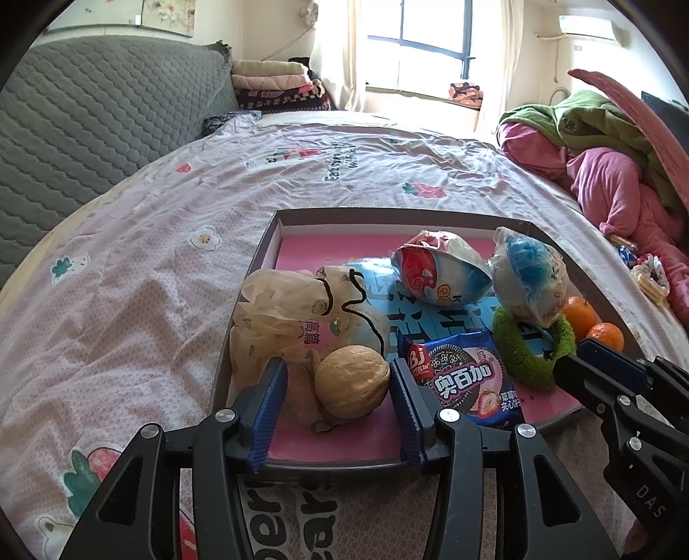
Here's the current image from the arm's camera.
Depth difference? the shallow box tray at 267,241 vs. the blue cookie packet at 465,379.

about 10.1 centimetres

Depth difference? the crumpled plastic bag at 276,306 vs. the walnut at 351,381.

about 2.2 centimetres

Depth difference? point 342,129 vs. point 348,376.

about 58.9 centimetres

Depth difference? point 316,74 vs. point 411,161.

about 129.0 centimetres

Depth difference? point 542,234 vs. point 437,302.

about 7.1 centimetres

